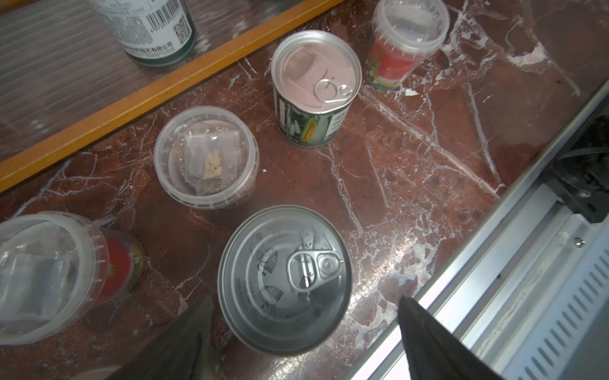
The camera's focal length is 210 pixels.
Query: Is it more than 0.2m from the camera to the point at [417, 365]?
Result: No.
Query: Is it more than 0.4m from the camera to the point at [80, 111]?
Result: No.
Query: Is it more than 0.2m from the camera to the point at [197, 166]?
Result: No.
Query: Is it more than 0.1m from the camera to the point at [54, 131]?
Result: Yes.
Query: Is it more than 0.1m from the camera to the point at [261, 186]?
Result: Yes.
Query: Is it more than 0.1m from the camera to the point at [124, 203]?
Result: Yes.
